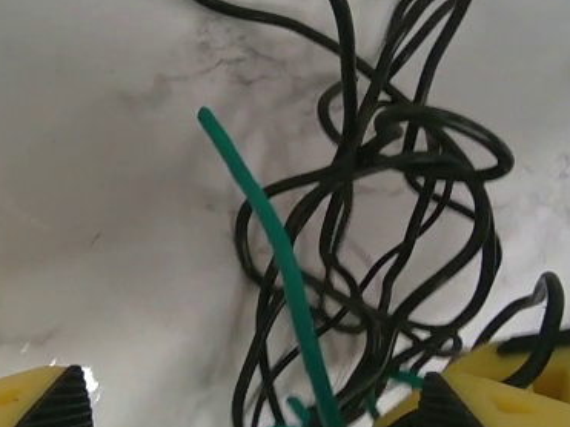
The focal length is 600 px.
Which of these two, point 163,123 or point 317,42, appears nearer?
point 163,123

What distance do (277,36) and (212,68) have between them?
2.1cm

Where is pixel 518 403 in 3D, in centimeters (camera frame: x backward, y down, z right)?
(-8.1, 2.5, 3.1)

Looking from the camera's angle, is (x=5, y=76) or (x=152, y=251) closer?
(x=5, y=76)

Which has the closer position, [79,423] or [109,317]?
[79,423]

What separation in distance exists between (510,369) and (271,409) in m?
0.056

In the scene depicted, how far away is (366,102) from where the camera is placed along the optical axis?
14.5 centimetres

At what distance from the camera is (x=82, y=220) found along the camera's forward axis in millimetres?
109

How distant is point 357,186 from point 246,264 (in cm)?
4.4

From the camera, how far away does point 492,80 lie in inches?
8.39

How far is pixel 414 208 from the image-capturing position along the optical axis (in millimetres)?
186

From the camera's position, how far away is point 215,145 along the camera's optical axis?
0.126 meters

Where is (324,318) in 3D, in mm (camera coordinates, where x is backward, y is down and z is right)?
(-161, 28, 10)

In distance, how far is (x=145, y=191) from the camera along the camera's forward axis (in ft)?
0.386

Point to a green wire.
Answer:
(275,232)

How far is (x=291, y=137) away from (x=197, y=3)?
3.9 cm

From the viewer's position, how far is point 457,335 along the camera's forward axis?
209 mm

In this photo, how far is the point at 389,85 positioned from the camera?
169 millimetres
